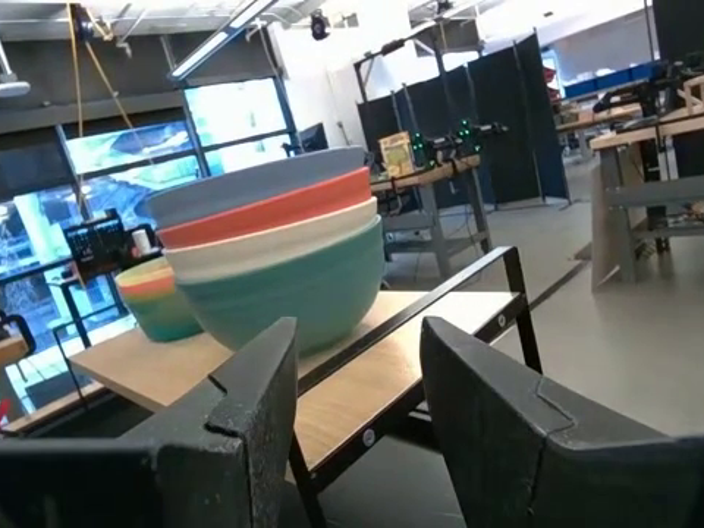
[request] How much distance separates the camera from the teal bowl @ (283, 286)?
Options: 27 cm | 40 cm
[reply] 27 cm
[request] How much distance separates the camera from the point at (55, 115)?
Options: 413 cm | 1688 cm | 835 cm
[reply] 413 cm
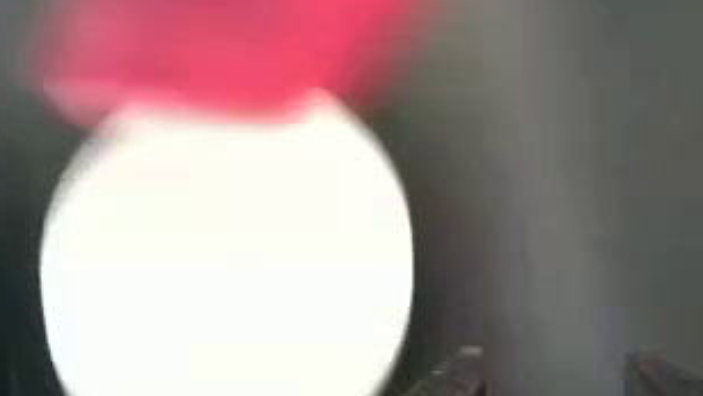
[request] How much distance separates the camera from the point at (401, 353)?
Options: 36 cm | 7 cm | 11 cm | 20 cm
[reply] 36 cm
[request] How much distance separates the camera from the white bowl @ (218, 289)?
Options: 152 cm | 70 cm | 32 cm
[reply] 32 cm
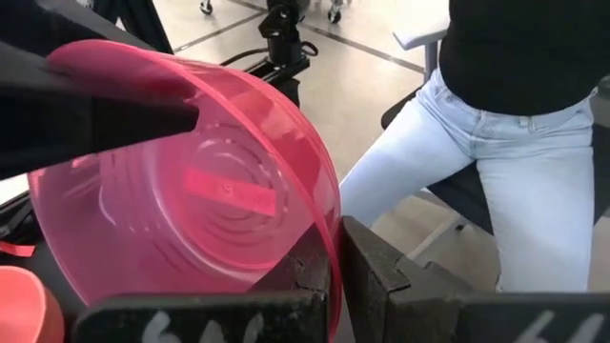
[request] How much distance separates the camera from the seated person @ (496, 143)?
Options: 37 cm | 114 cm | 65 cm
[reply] 65 cm
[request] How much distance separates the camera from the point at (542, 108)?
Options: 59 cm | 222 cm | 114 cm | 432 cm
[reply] 59 cm
